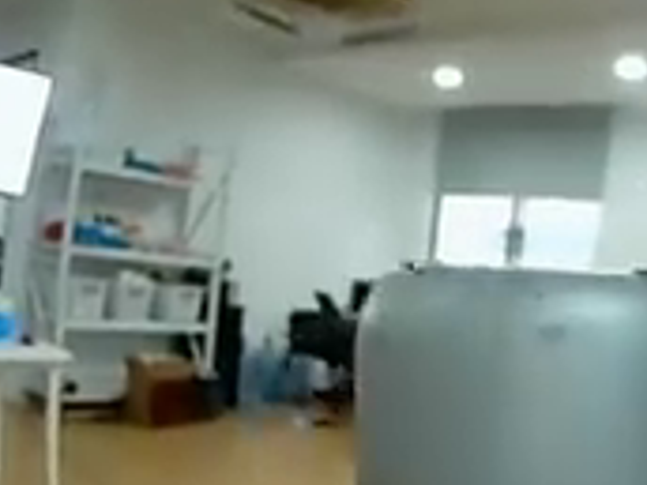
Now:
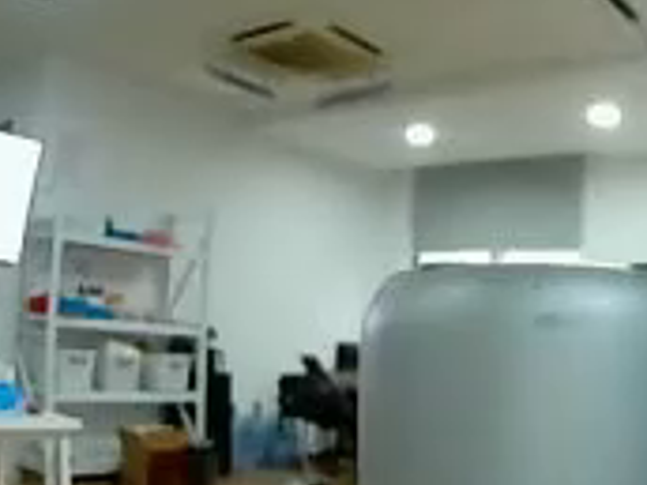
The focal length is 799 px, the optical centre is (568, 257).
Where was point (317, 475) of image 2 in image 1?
[322, 412]
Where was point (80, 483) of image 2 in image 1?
[81, 410]
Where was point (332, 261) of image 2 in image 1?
[354, 197]
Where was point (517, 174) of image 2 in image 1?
[544, 121]
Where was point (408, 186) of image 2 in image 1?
[434, 126]
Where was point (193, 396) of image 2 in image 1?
[204, 327]
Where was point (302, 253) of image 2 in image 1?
[323, 190]
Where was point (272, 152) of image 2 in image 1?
[298, 88]
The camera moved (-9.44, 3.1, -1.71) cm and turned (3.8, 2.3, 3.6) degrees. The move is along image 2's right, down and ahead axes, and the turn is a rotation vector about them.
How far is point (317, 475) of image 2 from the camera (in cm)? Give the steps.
Match in image 1: (322, 412)
Lens distortion: too large to triangulate
Depth by eye ≈ 500.7 cm
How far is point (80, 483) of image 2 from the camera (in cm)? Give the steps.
Match in image 1: (81, 410)
Lens distortion: too large to triangulate
Depth by eye ≈ 383.2 cm
